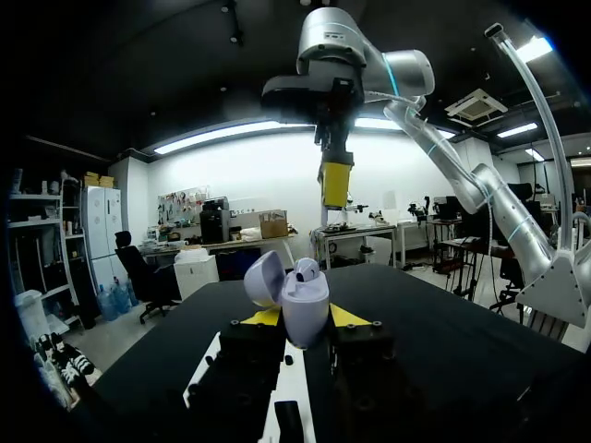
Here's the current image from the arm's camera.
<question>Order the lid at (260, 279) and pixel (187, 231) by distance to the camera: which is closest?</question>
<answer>lid at (260, 279)</answer>
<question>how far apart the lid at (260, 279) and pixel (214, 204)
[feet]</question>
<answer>9.5</answer>
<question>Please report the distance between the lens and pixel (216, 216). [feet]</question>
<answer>8.2</answer>
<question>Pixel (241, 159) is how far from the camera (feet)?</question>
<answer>9.9</answer>
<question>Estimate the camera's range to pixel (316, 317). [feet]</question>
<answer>0.3</answer>
